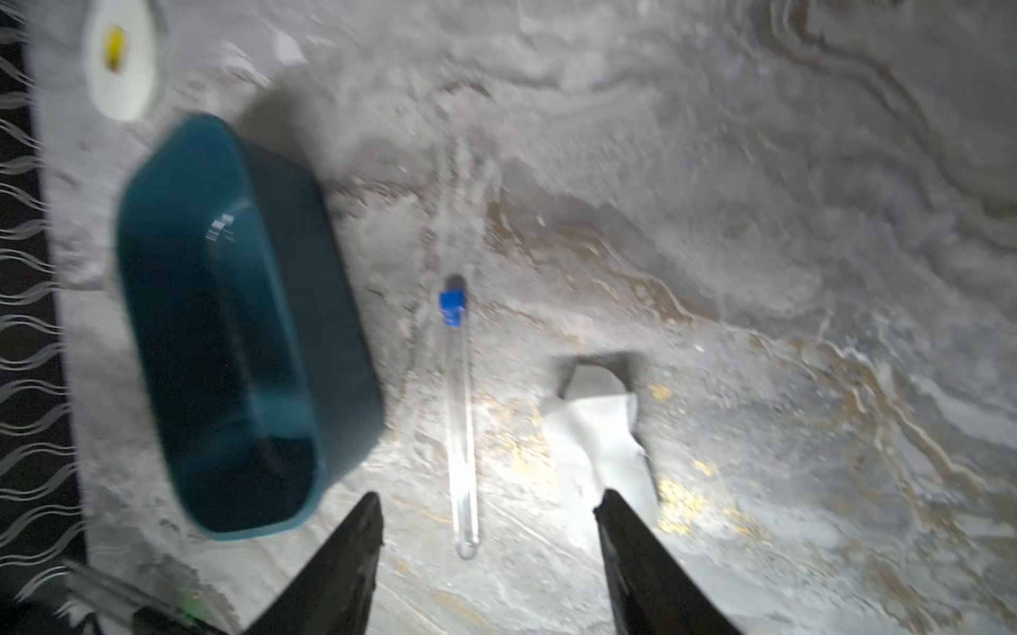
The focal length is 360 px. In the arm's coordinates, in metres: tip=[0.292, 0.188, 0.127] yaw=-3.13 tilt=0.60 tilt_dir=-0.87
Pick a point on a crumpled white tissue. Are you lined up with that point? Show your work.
Crumpled white tissue: pixel (597, 438)
Where the gripper would land if it went straight down: (570, 412)
Offset right in the image ≈ 0.013 m
Offset up in the image ≈ -0.011 m
Image right, in the arm's axes = (cos(yaw), sin(yaw)) = (cos(-3.13), sin(-3.13)) = (-1.000, -0.012)
Image up, in the arm's axes = (-sin(yaw), cos(yaw)) = (0.012, -1.000)
Move = offset right * image right + offset up * image up = 0.013 * (-1.000, -0.012) + (-0.011) * (0.012, -1.000) = (-0.013, 0.011) m
New position = tip + move = (0.292, 0.188) + (-0.013, 0.011) = (0.279, 0.199) m
Length of the move = sqrt((-0.013)^2 + 0.011^2) = 0.017 m
Lined up (within 0.02 m)? 0.017 < 0.02, so yes
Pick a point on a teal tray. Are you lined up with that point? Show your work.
Teal tray: pixel (165, 246)
Where the gripper would land if it went straight down: (570, 412)
Offset right in the image ≈ -0.314 m
Offset up in the image ≈ 0.095 m
Image right, in the arm's axes = (cos(yaw), sin(yaw)) = (cos(-3.13), sin(-3.13)) = (-1.000, -0.012)
Image up, in the arm's axes = (-sin(yaw), cos(yaw)) = (0.012, -1.000)
Move = offset right * image right + offset up * image up = -0.314 * (-1.000, -0.012) + 0.095 * (0.012, -1.000) = (0.315, -0.091) m
New position = tip + move = (0.292, 0.188) + (0.315, -0.091) = (0.607, 0.097) m
Length of the move = sqrt(0.315^2 + (-0.091)^2) = 0.328 m
Lined up (within 0.02 m)? 0.328 >= 0.02, so no
